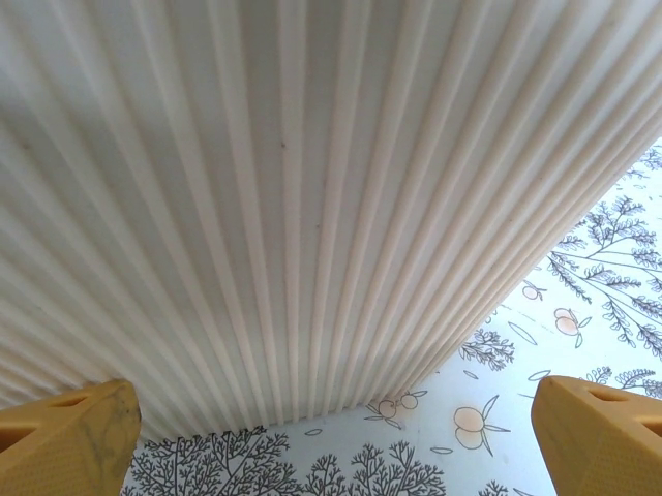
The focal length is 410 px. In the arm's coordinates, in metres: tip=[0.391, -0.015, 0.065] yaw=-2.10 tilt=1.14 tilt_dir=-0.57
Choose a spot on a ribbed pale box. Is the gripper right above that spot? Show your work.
Ribbed pale box: pixel (311, 207)
Spot straight below the gripper: (323, 460)
Offset right in the picture ≈ -0.006 m
Offset up in the picture ≈ 0.013 m
Picture right, in the arm's axes = (cos(yaw), sin(yaw)) = (cos(-2.10), sin(-2.10)) = (-0.505, -0.863)
Picture up, in the arm's axes = (-sin(yaw), cos(yaw)) = (0.863, -0.505)
Move = offset right × picture right + offset up × picture up = -0.006 × (-0.505, -0.863) + 0.013 × (0.863, -0.505) = (0.014, -0.001) m
Target = tip + move = (0.391, -0.015) + (0.014, -0.001) = (0.405, -0.016) m
Distance to move = √(0.014² + (-0.001)²) = 0.014 m
Lined up (within 0.02 m)? 0.014 < 0.02, so yes
